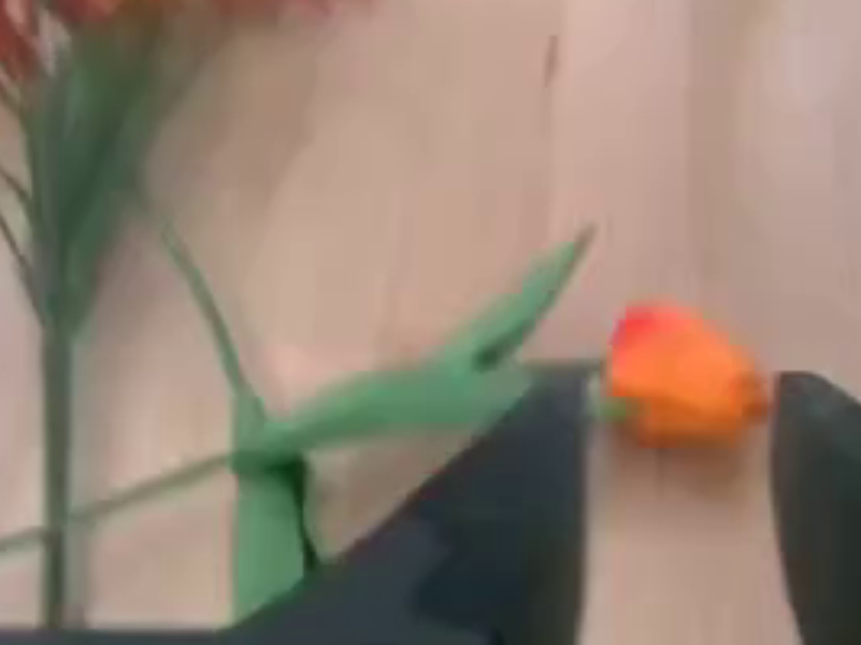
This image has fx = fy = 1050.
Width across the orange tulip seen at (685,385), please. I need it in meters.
0.038 m

